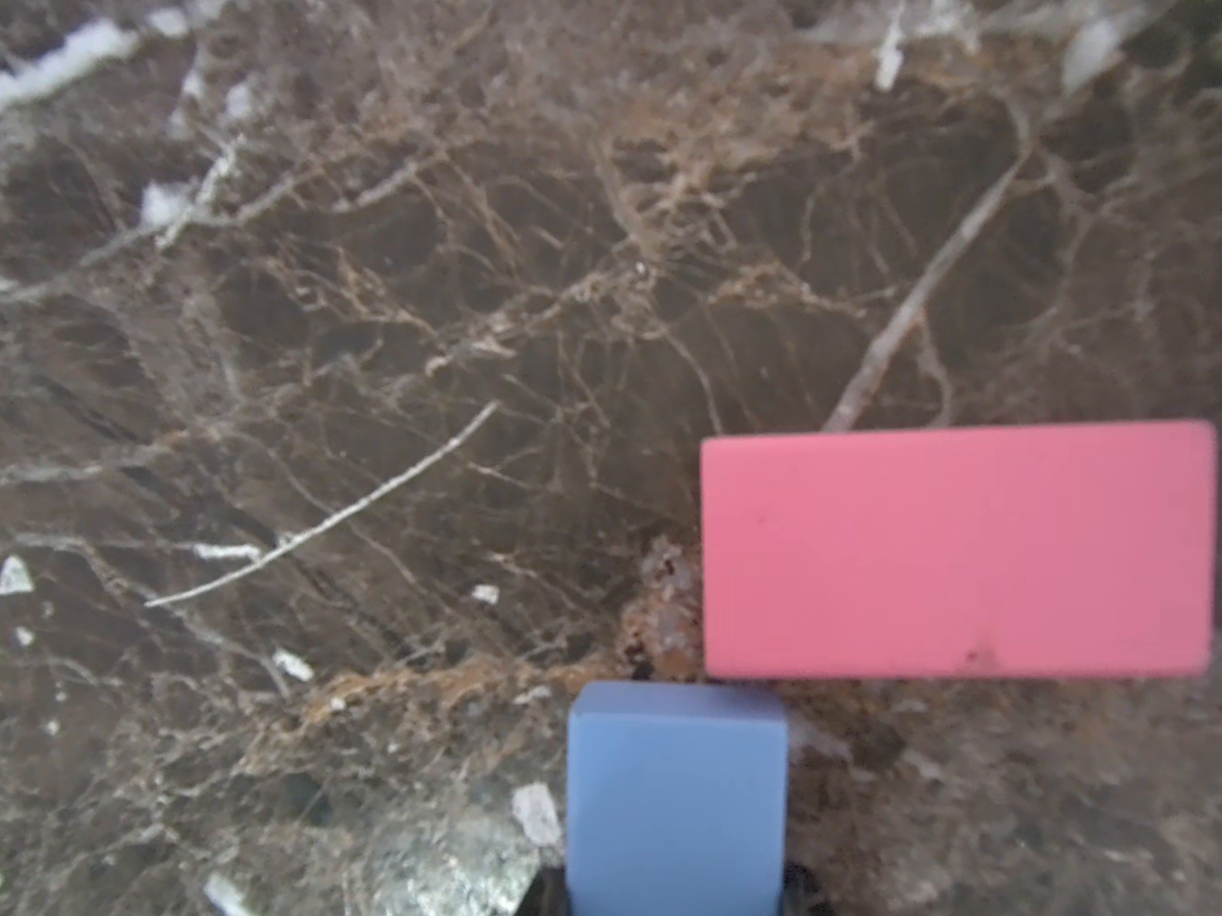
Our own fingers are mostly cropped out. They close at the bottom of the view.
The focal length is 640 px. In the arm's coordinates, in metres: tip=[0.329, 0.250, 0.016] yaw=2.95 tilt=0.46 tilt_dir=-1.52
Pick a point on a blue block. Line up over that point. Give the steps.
Blue block: pixel (676, 788)
Where the gripper would land: (671, 905)
Error right in the image ≈ 0.002 m
Error up in the image ≈ 0.021 m
Image right, in the arm's axes = (cos(yaw), sin(yaw)) = (cos(2.95), sin(2.95)) = (-0.982, 0.190)
Image up, in the arm's axes = (-sin(yaw), cos(yaw)) = (-0.190, -0.982)
Move = error right * image right + error up * image up = 0.002 * (-0.982, 0.190) + 0.021 * (-0.190, -0.982) = (-0.006, -0.020) m
Target = tip + move = (0.329, 0.250) + (-0.006, -0.020) = (0.323, 0.230) m
Length of the move = sqrt((-0.006)^2 + (-0.020)^2) = 0.021 m
Already lined up (within 0.02 m)? 0.021 >= 0.02, so no
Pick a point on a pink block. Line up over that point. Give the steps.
Pink block: pixel (958, 551)
Where the gripper would land: (671, 905)
Error right in the image ≈ 0.036 m
Error up in the image ≈ 0.051 m
Image right, in the arm's axes = (cos(yaw), sin(yaw)) = (cos(2.95), sin(2.95)) = (-0.982, 0.190)
Image up, in the arm's axes = (-sin(yaw), cos(yaw)) = (-0.190, -0.982)
Move = error right * image right + error up * image up = 0.036 * (-0.982, 0.190) + 0.051 * (-0.190, -0.982) = (-0.045, -0.043) m
Target = tip + move = (0.329, 0.250) + (-0.045, -0.043) = (0.284, 0.207) m
Length of the move = sqrt((-0.045)^2 + (-0.043)^2) = 0.062 m
Already lined up (within 0.02 m)? 0.062 >= 0.02, so no
